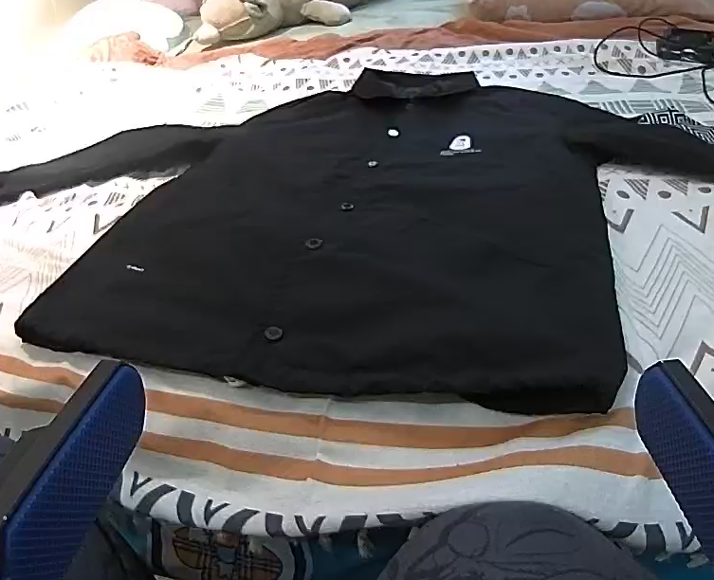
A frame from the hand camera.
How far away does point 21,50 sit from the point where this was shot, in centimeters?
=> 123.4 centimeters
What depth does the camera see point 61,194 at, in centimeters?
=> 69.2 centimeters
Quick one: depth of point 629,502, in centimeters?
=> 28.5 centimeters
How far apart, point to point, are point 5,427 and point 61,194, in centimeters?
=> 38.3 centimeters
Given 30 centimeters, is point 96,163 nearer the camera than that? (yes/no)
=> no
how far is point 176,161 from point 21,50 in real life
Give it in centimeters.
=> 89.7 centimeters
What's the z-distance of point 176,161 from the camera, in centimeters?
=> 73.3 centimeters
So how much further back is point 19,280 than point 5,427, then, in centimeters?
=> 11.9 centimeters
